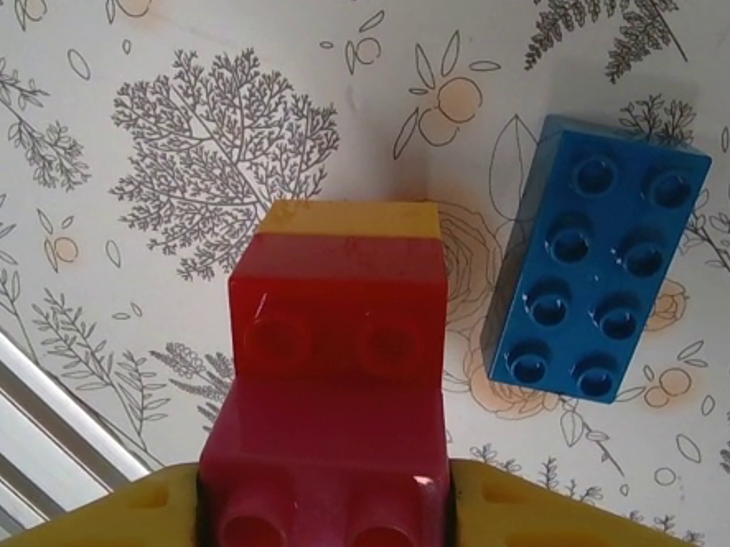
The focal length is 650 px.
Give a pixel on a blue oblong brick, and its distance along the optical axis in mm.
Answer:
(595, 259), 147 mm

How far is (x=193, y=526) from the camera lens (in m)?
0.076

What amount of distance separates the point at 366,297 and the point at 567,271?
7.1 cm

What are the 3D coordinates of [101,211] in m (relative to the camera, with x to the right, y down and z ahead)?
(-0.072, -0.017, 0.171)

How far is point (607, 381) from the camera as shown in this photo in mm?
158

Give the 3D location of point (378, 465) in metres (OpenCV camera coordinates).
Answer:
(0.001, 0.024, 0.081)

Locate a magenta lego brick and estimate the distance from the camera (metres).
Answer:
[318,491], 0.082 metres

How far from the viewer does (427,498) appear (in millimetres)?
81

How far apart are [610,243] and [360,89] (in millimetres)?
67

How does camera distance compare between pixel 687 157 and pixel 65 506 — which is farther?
pixel 65 506

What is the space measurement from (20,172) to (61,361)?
6.0 centimetres

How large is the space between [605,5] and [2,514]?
0.803ft

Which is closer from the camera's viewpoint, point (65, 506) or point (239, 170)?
point (239, 170)

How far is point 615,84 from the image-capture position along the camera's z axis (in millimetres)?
151

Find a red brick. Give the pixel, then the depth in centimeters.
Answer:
(340, 302), 9.5 centimeters

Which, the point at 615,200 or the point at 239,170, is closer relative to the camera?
the point at 615,200

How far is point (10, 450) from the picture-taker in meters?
0.208

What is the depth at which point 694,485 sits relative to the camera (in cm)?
19.5

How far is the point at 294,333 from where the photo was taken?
95mm

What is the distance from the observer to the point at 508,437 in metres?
0.192
